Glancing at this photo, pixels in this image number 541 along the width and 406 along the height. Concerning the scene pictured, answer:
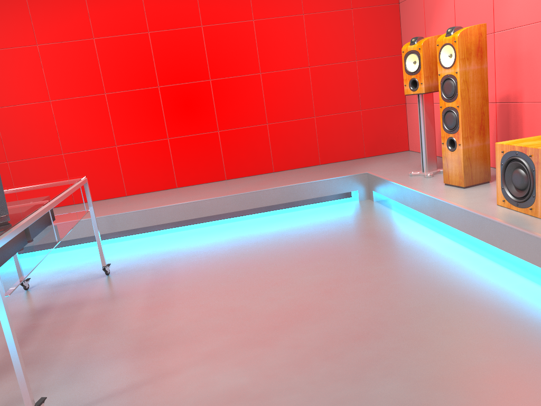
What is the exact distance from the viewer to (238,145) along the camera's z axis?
4.74 meters

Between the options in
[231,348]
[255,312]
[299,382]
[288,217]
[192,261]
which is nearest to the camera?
[299,382]

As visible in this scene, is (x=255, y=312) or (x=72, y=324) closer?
(x=255, y=312)

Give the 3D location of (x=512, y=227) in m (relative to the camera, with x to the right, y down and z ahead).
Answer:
(1.19, 0.12, 2.31)

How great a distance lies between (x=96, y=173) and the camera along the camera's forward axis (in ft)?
15.0

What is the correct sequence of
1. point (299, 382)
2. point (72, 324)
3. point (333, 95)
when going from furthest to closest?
1. point (333, 95)
2. point (72, 324)
3. point (299, 382)

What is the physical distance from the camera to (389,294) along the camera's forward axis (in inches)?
91.5

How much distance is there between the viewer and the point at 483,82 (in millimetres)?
3057

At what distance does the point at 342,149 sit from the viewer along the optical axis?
4935 millimetres

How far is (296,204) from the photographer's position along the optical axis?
14.2ft

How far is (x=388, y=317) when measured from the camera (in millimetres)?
2104

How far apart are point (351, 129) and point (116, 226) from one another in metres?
2.55

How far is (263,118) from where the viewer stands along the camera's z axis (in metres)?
4.73

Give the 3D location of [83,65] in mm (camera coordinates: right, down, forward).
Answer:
(-1738, -1277, 4347)

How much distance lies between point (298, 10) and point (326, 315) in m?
3.38

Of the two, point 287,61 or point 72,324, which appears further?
point 287,61

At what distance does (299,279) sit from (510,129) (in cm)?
199

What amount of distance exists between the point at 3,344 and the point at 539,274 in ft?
8.85

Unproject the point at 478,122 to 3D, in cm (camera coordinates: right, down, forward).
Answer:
(138, -53, 310)

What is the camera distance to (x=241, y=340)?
82.0 inches

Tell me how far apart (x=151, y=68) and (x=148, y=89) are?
0.20 m

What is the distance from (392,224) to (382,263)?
0.76 meters

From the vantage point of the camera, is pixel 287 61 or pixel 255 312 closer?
pixel 255 312
